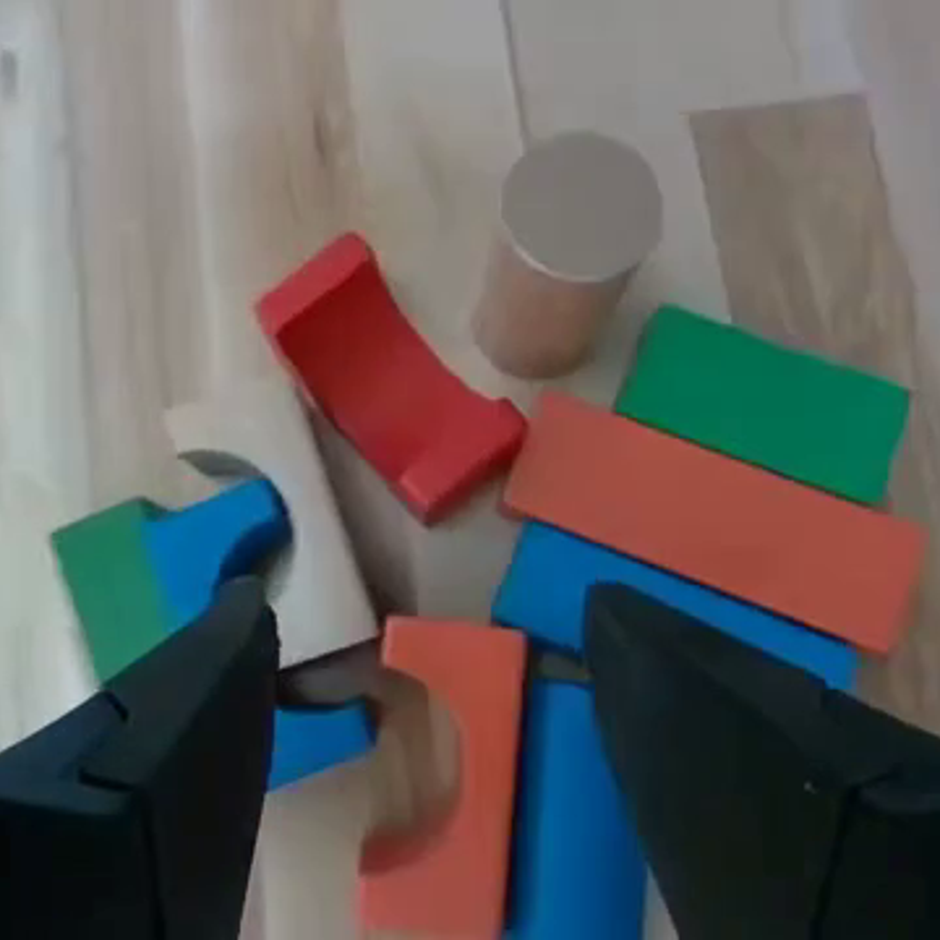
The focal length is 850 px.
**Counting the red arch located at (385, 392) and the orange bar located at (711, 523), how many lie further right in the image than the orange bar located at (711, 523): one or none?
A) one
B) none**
B

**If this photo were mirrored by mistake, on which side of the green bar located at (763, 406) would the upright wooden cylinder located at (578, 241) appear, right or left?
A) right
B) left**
A

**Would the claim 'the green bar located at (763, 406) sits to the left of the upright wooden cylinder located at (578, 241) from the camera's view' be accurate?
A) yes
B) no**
B

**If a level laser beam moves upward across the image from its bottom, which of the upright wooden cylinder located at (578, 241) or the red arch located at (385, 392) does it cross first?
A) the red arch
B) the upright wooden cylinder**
A

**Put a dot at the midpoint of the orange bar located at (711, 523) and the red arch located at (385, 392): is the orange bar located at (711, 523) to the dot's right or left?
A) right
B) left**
A

